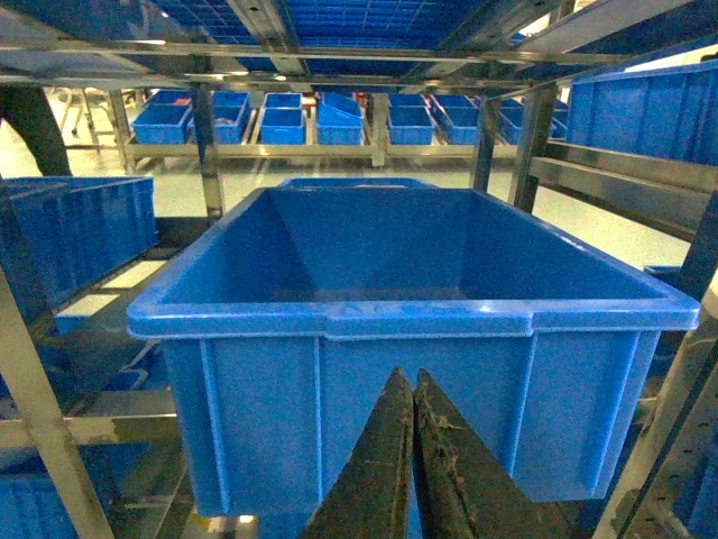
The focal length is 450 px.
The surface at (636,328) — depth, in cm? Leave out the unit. 27.2
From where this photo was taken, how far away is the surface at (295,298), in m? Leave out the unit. 0.713
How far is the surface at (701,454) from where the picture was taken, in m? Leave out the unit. 0.608
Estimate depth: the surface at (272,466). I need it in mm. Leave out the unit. 302
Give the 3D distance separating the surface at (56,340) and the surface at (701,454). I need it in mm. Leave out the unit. 795
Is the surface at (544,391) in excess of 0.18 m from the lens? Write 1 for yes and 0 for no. 1
